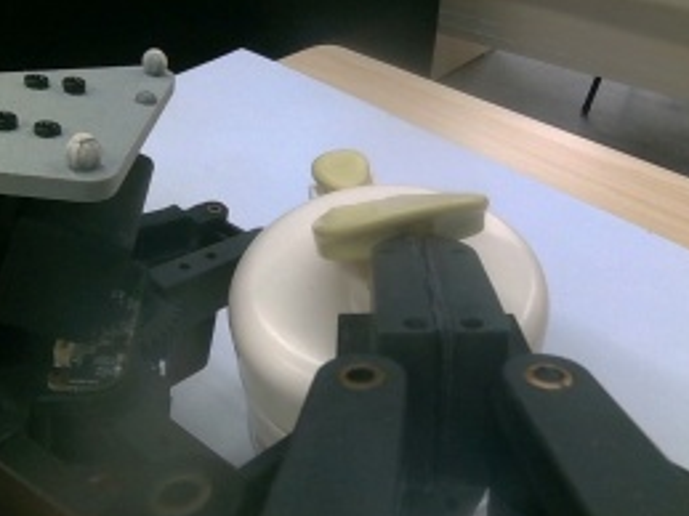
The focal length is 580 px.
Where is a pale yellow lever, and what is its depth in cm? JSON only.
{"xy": [357, 227], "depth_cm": 10.5}
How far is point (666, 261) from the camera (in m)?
0.302
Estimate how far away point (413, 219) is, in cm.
10.8
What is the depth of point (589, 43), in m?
1.386
